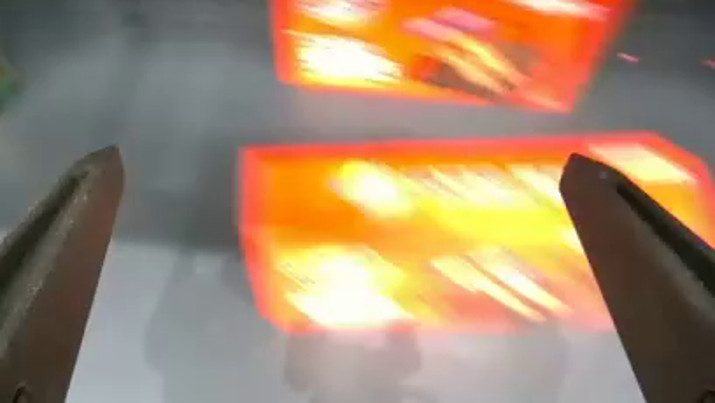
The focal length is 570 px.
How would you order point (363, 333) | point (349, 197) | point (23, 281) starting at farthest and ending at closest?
point (363, 333) > point (349, 197) > point (23, 281)

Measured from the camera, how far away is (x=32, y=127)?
0.383 m

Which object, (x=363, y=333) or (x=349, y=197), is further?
(x=363, y=333)

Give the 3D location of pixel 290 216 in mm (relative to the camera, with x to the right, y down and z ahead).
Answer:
(-29, 6, 243)

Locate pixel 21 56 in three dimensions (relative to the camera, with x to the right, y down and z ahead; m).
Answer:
(-0.250, -0.108, 0.403)

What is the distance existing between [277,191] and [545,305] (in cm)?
18.0

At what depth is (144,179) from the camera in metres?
0.371

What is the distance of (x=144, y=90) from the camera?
414 mm

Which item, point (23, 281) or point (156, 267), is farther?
point (156, 267)

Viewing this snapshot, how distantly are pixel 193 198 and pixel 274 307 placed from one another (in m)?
0.106

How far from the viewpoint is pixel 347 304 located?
30.9cm

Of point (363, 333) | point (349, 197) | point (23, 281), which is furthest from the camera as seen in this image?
point (363, 333)

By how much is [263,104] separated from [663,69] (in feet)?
0.944

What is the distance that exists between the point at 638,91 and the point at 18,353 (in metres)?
0.456

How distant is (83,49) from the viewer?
0.411 metres

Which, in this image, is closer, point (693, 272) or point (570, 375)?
point (693, 272)

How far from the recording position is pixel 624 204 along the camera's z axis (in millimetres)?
108

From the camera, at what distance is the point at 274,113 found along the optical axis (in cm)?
40.6

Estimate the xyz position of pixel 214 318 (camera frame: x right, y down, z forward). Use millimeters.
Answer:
(-81, 66, 322)

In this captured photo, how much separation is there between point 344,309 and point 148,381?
111 mm

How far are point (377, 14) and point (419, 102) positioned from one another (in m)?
0.085

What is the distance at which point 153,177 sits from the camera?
0.371m

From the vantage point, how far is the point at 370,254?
10.43 inches
